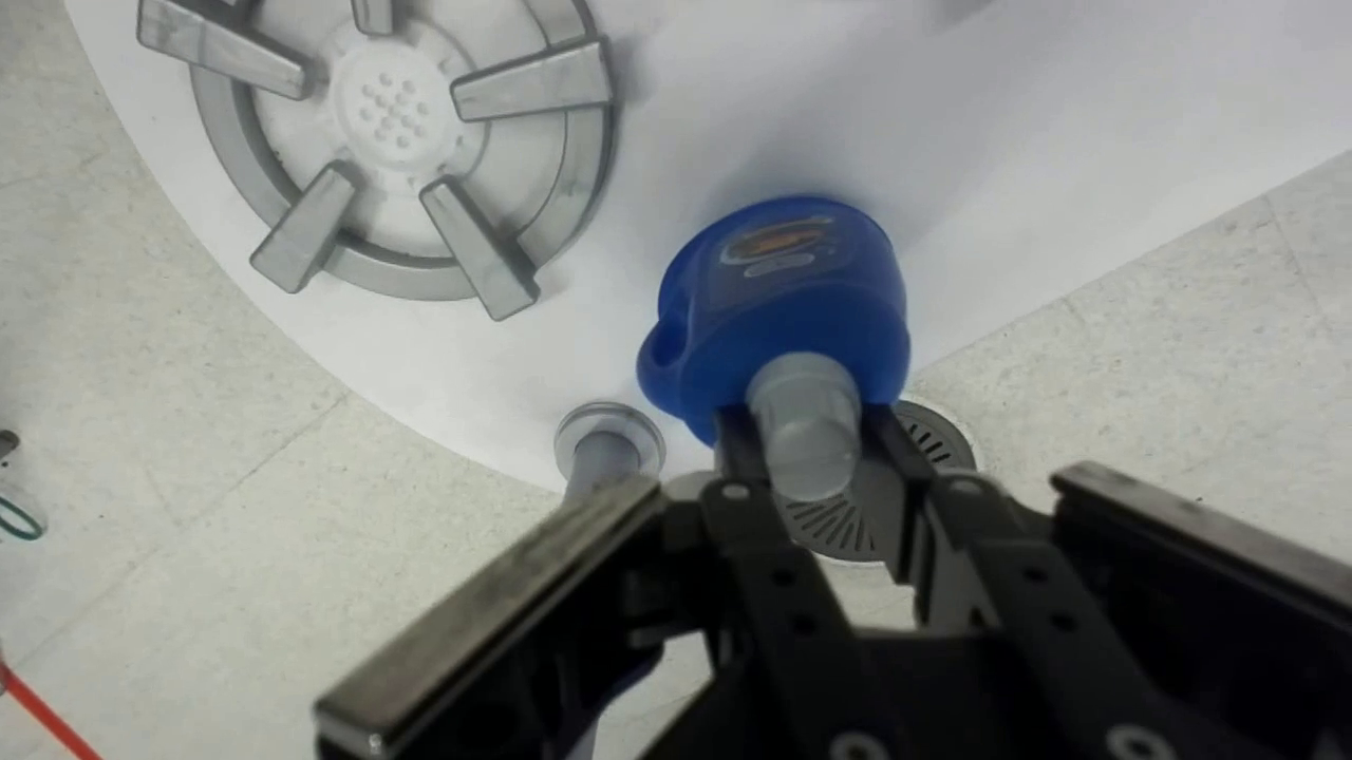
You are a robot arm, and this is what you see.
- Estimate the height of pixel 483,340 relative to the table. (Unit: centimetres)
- 0.0 cm
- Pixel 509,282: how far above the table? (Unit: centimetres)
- 1.6 cm
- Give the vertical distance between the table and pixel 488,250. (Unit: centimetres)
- 1.6 cm
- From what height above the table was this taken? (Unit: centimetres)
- 24.3 cm
